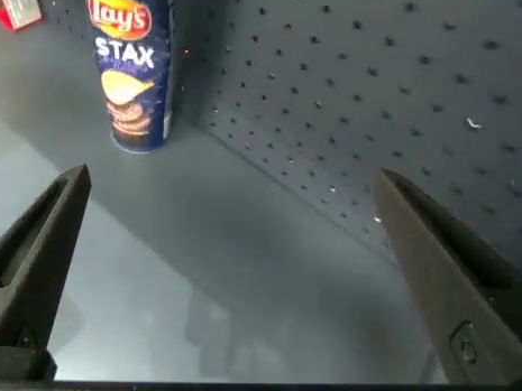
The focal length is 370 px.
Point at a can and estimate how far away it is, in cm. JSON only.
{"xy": [130, 20], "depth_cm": 27.9}
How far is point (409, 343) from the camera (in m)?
0.335
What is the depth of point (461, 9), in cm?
21.1
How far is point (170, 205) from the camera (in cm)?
38.7
